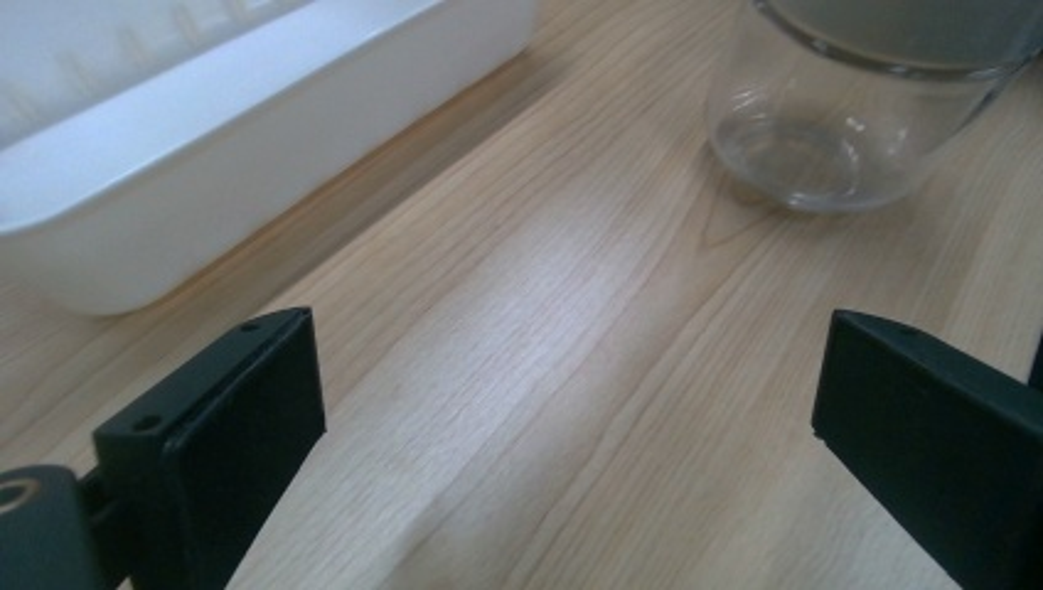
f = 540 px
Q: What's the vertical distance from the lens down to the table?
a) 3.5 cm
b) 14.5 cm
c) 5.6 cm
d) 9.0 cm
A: b
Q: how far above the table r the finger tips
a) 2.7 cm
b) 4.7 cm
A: b
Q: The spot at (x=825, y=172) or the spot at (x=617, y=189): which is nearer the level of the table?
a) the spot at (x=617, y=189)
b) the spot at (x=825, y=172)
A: a
